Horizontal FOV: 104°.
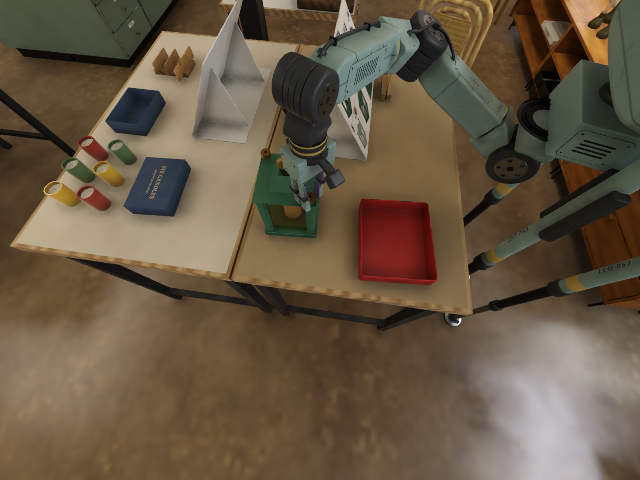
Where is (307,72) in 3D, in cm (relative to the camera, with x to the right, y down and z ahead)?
(-1.5, -20.1, 30.2)

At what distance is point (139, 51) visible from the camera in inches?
97.29

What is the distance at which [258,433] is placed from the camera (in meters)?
1.24

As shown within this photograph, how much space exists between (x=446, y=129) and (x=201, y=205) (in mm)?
898

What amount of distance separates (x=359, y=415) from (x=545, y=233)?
3.868 ft

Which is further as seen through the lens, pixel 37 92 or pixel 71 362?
pixel 37 92

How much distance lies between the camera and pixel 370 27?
0.41m

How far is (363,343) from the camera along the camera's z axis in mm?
1412

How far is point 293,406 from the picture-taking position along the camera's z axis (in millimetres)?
1286

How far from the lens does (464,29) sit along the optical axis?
140.4 cm

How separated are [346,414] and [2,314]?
6.669 feet

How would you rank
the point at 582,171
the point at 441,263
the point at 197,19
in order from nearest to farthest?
the point at 441,263
the point at 582,171
the point at 197,19

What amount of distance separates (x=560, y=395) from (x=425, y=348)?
2.317 feet

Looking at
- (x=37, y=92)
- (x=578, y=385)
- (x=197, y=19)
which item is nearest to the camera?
(x=578, y=385)

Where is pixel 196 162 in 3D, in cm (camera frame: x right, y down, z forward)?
(-41.8, -26.3, 85.3)

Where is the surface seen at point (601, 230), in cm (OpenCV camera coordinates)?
(163.0, -5.5, 145.9)

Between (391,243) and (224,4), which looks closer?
(391,243)

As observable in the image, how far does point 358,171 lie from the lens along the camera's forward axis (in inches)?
33.22

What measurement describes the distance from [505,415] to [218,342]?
154.8 centimetres

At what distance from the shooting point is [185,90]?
100.2 cm

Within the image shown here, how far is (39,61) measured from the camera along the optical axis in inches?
95.25

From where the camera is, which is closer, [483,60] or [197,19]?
[483,60]

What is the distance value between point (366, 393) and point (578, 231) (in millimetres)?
1789
